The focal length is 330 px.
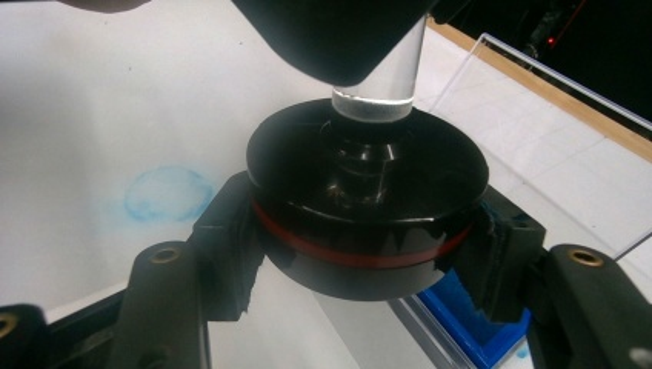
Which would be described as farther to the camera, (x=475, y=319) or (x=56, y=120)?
(x=56, y=120)

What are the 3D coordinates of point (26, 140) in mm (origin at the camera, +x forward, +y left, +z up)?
(208, 187, 28)

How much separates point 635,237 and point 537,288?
0.790ft

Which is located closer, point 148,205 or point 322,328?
point 322,328

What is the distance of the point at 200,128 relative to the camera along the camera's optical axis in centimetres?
24.2

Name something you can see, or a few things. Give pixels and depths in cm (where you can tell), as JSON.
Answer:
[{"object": "clear stem", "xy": [380, 85]}, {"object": "glossy black disc", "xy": [369, 191], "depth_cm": 7.6}]

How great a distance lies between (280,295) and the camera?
16.6 cm

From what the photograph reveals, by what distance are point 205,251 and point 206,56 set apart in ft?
0.94

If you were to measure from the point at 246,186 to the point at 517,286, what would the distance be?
0.07 meters

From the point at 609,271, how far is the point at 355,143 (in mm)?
57

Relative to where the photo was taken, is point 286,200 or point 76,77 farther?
point 76,77

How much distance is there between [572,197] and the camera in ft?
0.83

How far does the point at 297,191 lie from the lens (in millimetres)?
76

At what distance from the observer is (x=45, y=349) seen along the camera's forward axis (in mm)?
57

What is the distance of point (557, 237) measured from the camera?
0.22m

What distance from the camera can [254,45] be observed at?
34.0 cm

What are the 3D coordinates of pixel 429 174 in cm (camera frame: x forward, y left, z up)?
(8.0, -2.5, 0.3)

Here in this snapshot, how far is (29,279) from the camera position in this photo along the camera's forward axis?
15.3 cm
